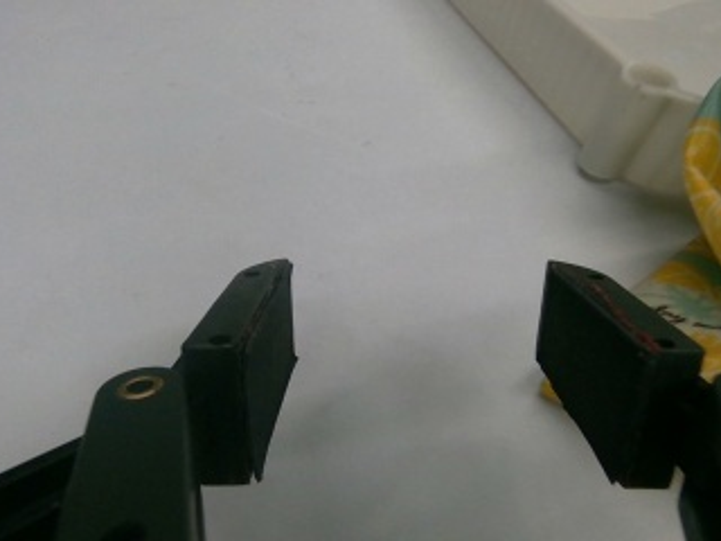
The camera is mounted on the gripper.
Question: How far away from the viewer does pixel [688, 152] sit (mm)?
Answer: 128 mm.

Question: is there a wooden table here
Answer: No.

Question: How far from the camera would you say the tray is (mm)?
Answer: 154 mm.

